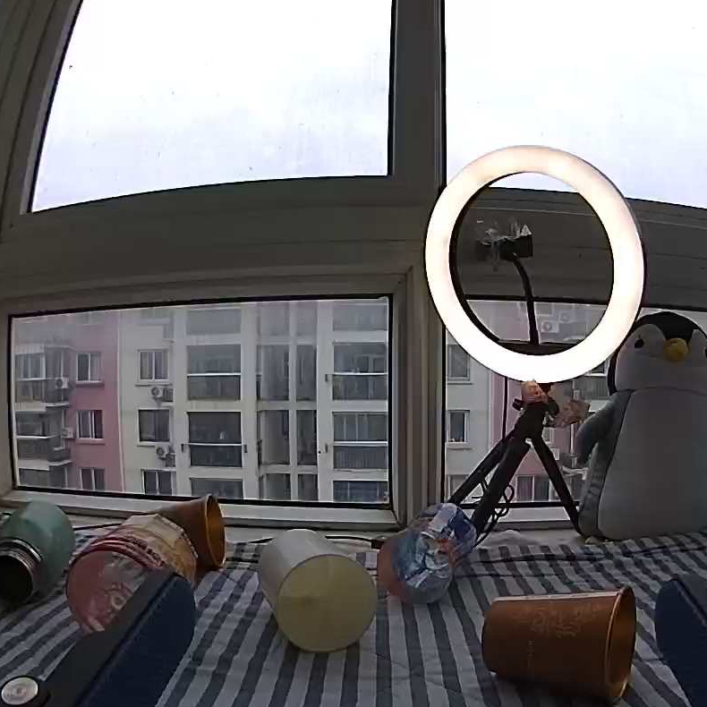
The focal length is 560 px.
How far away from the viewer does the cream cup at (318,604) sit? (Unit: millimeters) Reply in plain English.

353 millimeters or so.

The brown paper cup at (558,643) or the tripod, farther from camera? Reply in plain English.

Looks like the tripod.

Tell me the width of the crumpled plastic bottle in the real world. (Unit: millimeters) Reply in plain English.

Close to 58 millimeters.

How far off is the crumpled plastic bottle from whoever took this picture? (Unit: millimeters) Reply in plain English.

Close to 446 millimeters.

